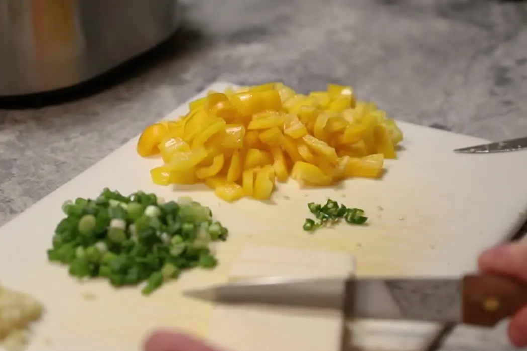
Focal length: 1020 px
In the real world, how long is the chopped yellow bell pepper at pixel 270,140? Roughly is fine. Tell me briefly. Roughly 15 centimeters.
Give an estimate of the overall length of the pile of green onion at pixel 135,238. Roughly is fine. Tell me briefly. Approximately 8 centimeters.
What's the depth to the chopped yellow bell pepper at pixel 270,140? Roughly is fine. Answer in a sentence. It's about 58 centimeters away.
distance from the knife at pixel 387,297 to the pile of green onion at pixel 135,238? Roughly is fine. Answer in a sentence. It comes to 13 centimeters.
